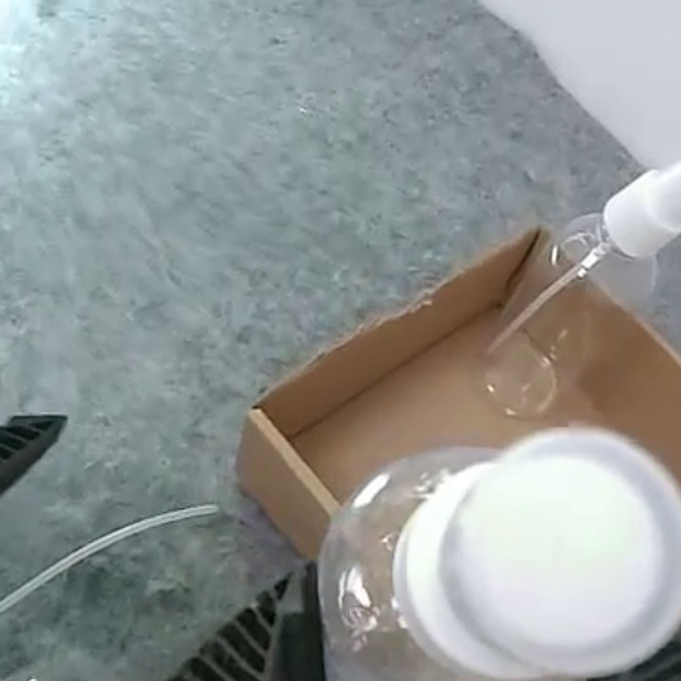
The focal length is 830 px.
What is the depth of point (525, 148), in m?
0.477
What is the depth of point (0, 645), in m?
0.274
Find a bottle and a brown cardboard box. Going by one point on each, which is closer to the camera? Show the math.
Bottle: pixel (611, 247), depth ~ 31.9 cm
Brown cardboard box: pixel (394, 391), depth ~ 37.6 cm
Comparison: 31.9 < 37.6
Closer to the camera: bottle
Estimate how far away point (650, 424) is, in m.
0.383
